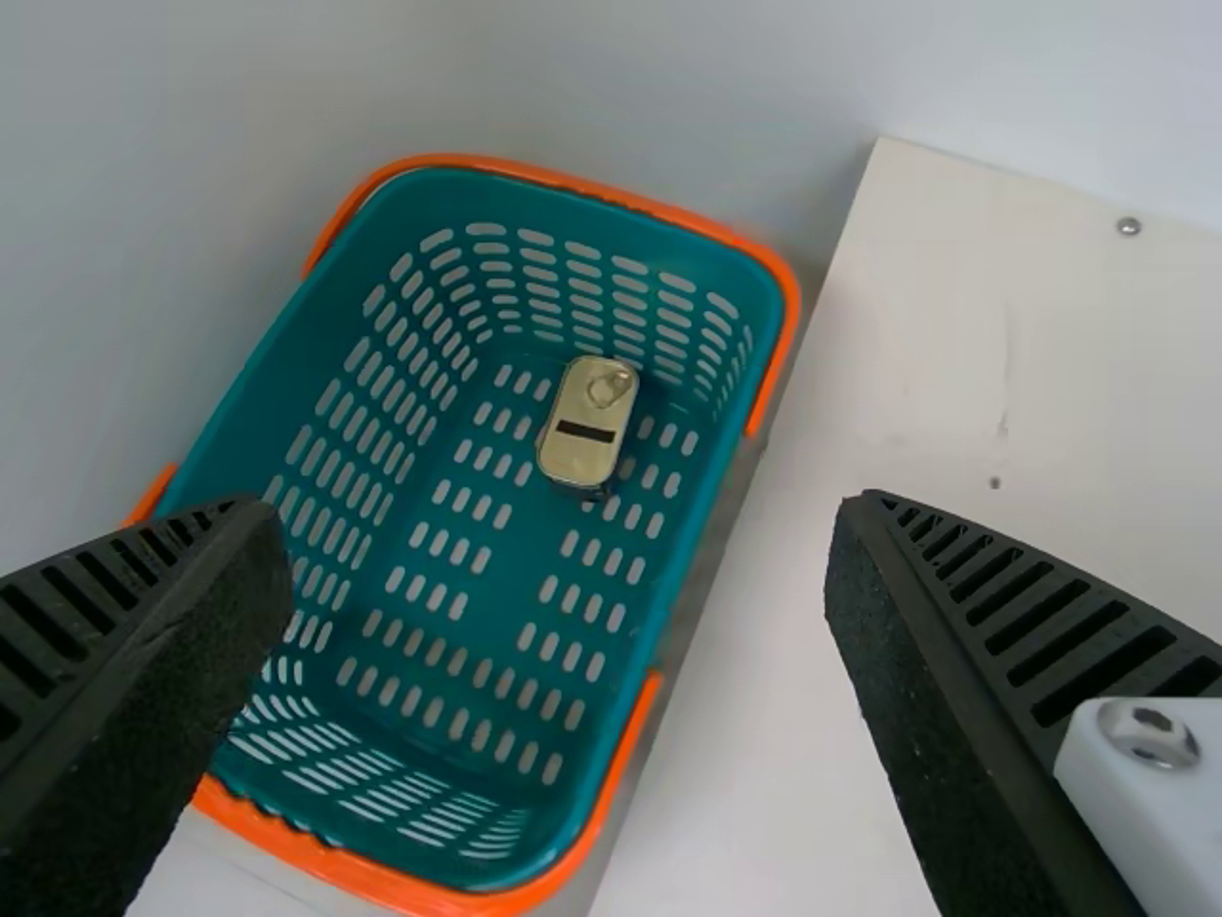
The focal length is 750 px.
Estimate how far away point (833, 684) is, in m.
0.38
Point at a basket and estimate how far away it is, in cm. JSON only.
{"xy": [430, 744], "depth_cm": 51.0}
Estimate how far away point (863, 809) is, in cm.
36.0
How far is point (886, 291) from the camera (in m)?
0.47
